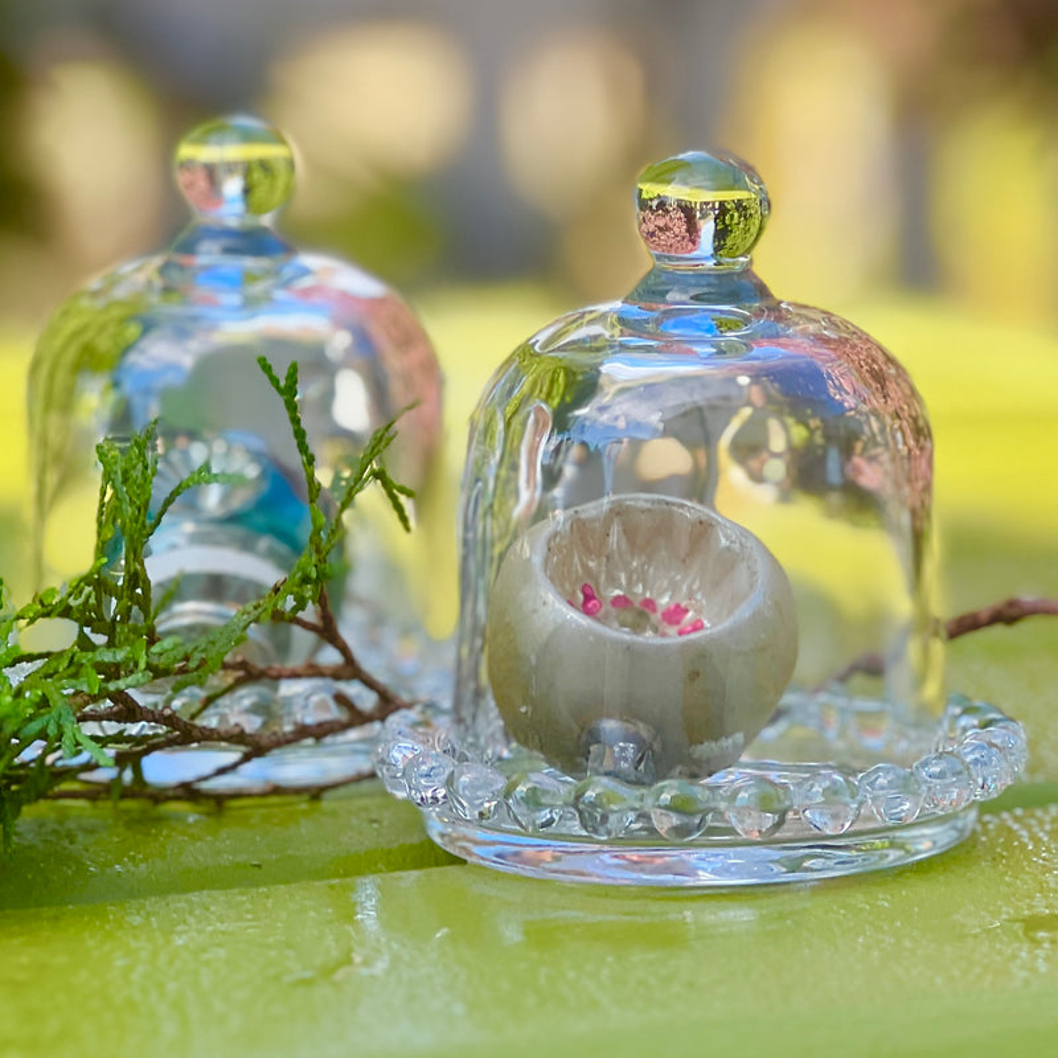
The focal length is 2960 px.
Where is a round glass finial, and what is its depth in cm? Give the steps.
Position in the image: (701, 208)
Opposite edges: (636, 201), (767, 214)
Size in pixels = √((767 - 636)² + (214 - 201)²) = 132 px
Physical size ≈ 2.0 cm
Distance from the camera = focal length × physical size / size in pixels = 2960 × 2.0 / 132 = 44.8 cm
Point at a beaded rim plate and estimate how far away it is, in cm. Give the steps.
Position in the image: (718, 806)
Opposite edges: (396, 795), (1009, 784)
Size in pixels = √((1009 - 396)² + (795 - 784)²) = 613 px
Physical size ≈ 9.2 cm
Distance from the camera = focal length × physical size / size in pixels = 2960 × 9.2 / 613 = 44.4 cm
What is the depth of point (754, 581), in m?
0.444
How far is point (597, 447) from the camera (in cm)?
47.1
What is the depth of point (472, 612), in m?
0.488
